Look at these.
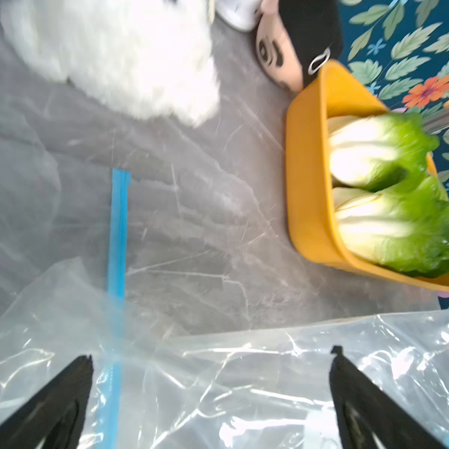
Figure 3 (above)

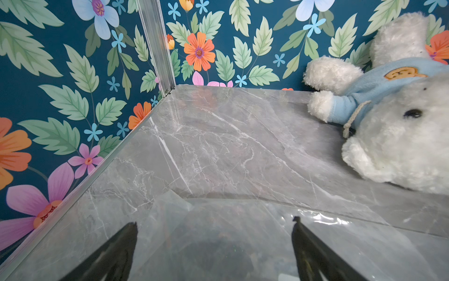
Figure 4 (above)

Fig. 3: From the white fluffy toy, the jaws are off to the right as seen in the photo.
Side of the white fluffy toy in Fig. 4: right.
